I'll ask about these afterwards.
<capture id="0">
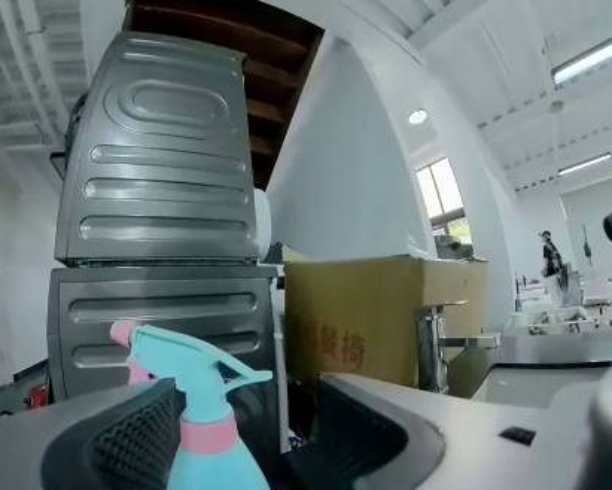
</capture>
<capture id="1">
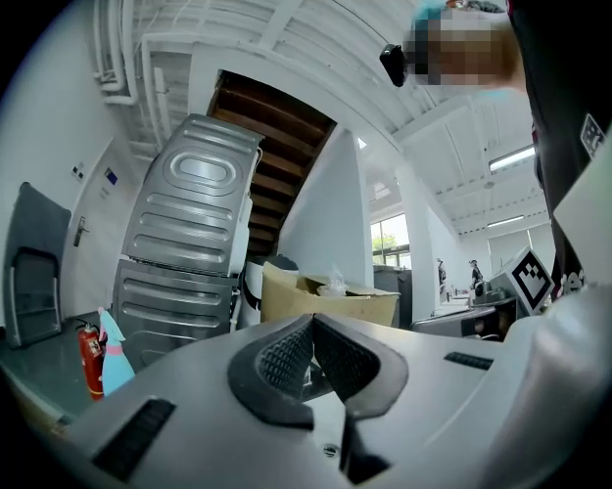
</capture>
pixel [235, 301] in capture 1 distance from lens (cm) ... 62.1
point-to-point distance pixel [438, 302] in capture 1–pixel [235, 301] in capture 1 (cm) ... 180.7
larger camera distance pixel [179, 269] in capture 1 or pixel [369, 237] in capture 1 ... pixel [369, 237] in capture 1
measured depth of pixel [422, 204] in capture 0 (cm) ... 108.9
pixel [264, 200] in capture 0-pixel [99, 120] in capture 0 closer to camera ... pixel [99, 120] in capture 0
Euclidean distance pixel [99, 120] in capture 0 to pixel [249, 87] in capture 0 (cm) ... 132.6
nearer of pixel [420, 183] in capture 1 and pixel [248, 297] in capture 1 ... pixel [248, 297] in capture 1
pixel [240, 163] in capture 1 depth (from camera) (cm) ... 67.3
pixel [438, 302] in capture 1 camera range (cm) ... 116.2
